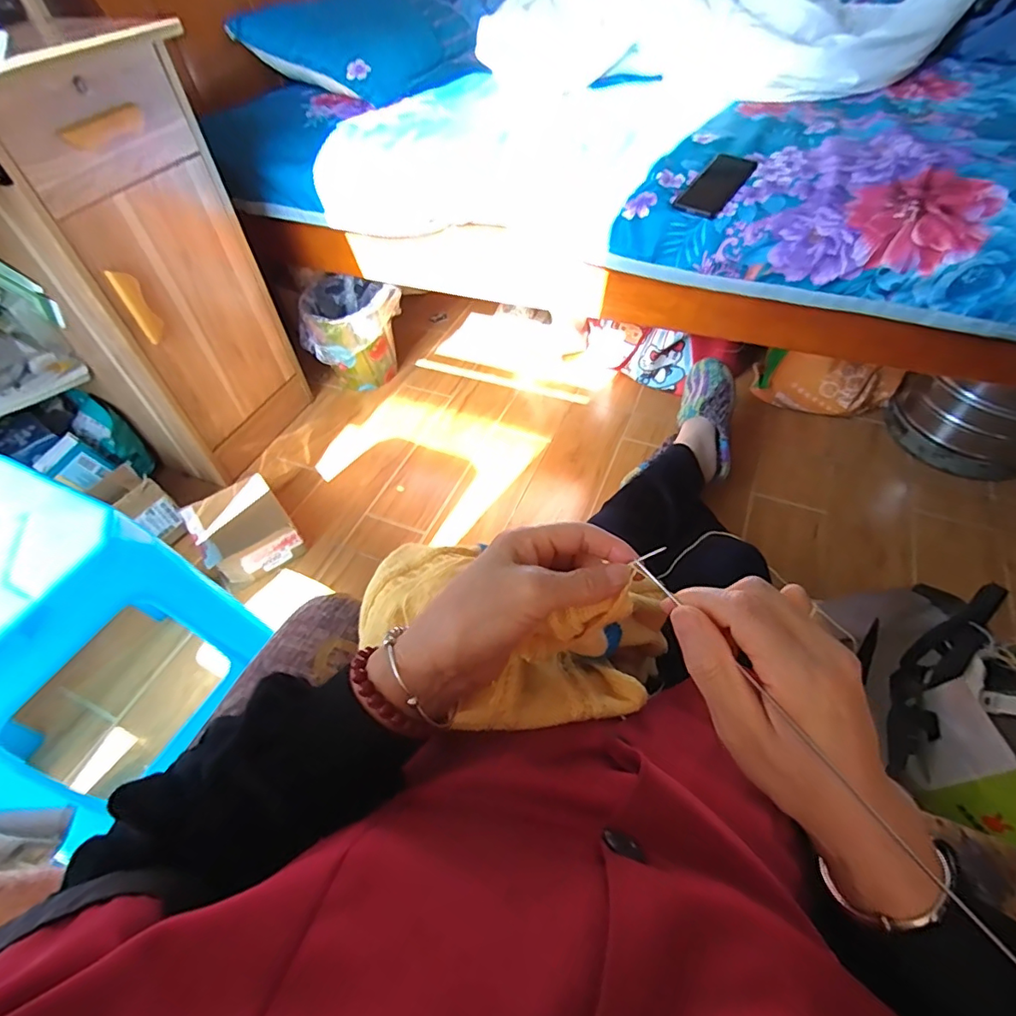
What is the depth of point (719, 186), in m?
0.903
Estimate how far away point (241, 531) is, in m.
1.015
